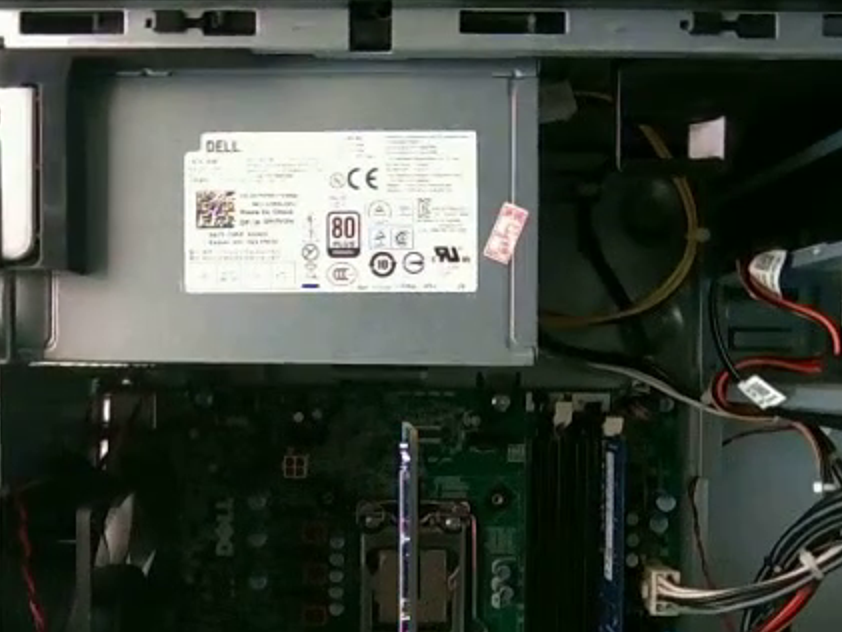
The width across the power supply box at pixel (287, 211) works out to 7.9 centimeters.
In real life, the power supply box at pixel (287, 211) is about 11.7 centimeters long.
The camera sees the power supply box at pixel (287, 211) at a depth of 21.0 centimeters.
